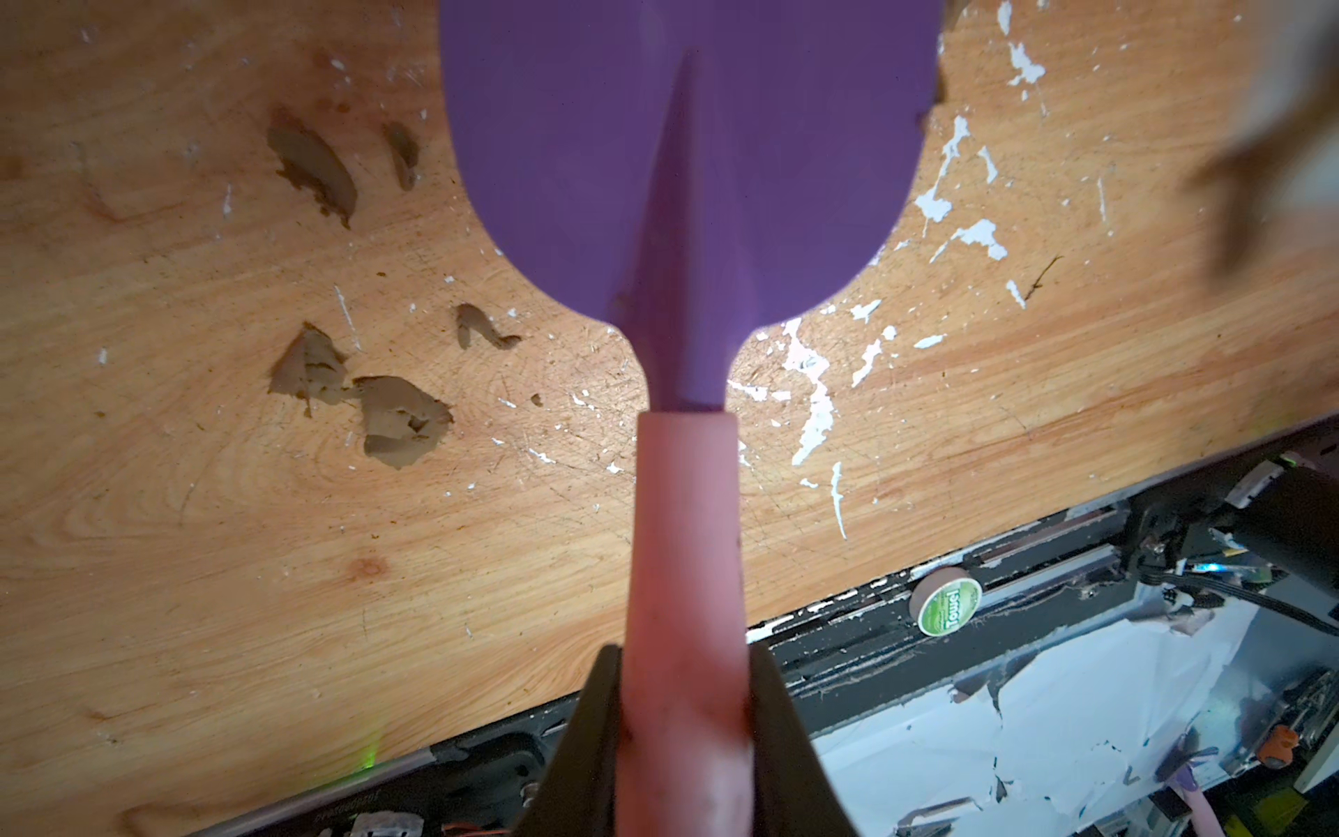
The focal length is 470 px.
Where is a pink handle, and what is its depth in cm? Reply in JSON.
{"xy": [685, 745], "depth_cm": 6.3}
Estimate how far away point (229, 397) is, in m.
0.166
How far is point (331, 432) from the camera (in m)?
0.178
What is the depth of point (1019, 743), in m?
0.413
